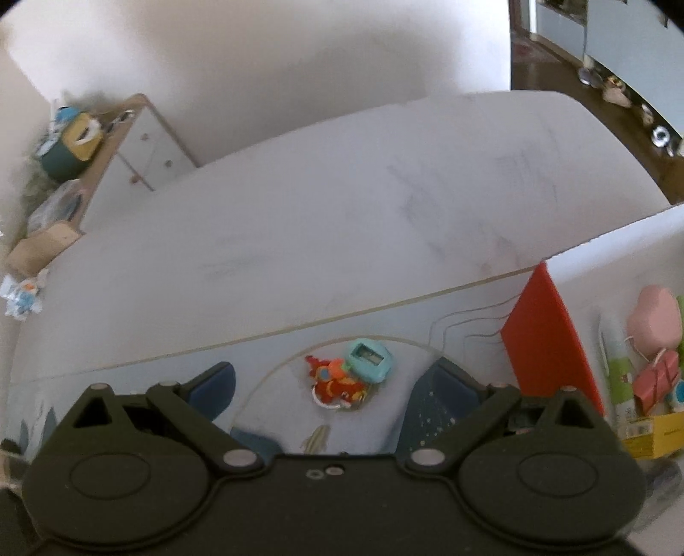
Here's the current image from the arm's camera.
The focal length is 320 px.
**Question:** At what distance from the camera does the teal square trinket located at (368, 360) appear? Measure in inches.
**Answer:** 8.9

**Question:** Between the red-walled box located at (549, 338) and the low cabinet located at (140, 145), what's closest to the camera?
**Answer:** red-walled box

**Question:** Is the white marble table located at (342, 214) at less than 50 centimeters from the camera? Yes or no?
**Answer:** Yes.

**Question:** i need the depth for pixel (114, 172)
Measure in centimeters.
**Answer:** 61.7

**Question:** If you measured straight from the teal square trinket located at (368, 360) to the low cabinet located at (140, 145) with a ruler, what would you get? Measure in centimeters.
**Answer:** 91.6

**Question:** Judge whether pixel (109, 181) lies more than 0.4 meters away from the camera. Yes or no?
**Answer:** Yes.

